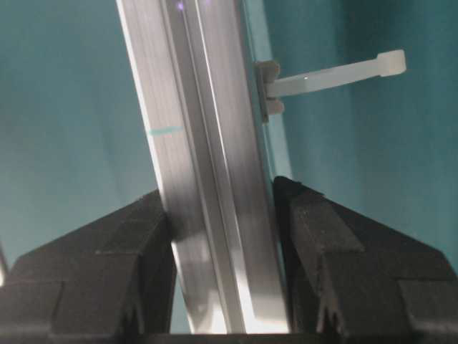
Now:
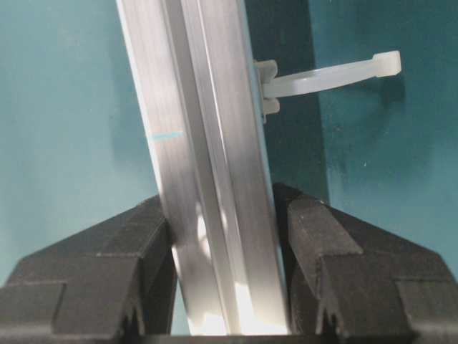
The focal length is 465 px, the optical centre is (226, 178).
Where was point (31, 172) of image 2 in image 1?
hidden
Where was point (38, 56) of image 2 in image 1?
out of view
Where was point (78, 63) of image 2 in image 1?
out of view
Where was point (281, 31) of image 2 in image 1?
out of view
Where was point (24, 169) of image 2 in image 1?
hidden
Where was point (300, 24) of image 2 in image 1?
out of view
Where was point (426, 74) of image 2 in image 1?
out of view
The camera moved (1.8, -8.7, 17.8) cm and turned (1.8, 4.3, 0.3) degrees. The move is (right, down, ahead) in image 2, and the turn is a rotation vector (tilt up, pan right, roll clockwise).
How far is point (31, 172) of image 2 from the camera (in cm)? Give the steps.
Match in image 1: hidden, so can't triangulate
Depth by eye: about 18.3 cm
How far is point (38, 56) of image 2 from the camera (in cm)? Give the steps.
Match in image 1: out of view, so can't triangulate
Depth by eye: about 16.8 cm
